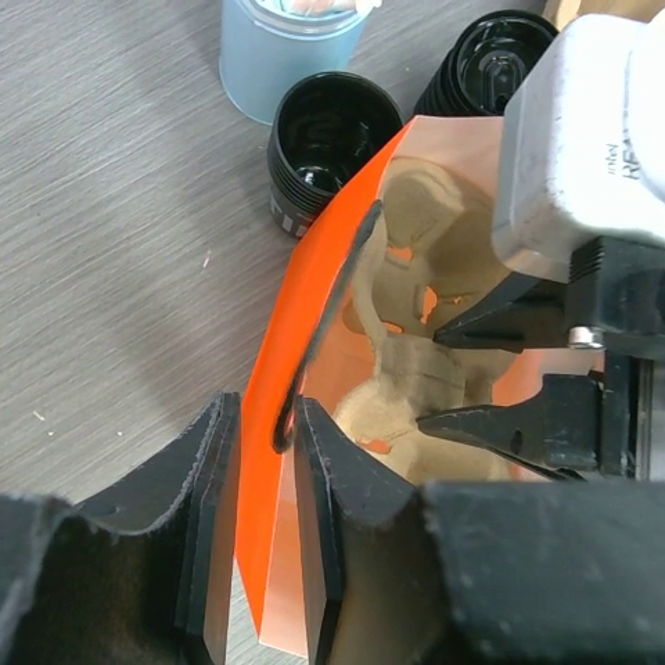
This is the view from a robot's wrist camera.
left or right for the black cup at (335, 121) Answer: right
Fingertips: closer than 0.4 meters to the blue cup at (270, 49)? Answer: yes
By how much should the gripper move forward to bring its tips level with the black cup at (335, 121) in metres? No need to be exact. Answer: 0.26
